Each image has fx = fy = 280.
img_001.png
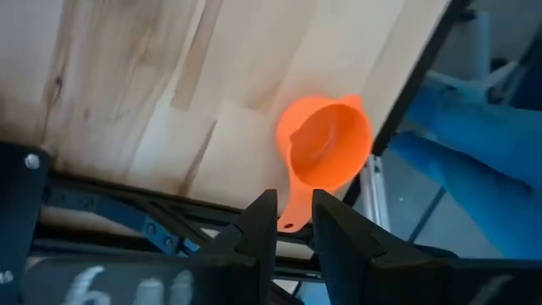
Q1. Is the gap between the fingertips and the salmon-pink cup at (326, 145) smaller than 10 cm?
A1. No.

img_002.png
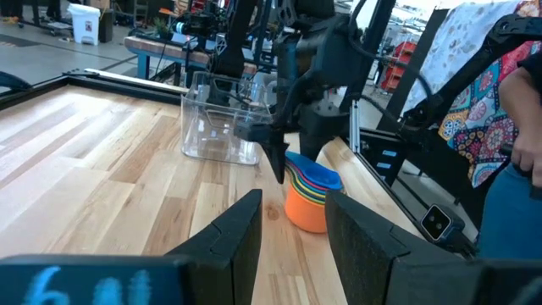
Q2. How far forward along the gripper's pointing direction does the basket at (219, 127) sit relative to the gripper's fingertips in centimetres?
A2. 37.1

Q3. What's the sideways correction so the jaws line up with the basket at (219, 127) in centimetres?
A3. left by 10.4

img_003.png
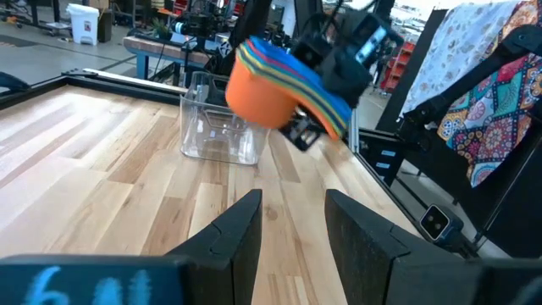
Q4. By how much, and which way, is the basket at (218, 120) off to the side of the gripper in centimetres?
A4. left by 10.5

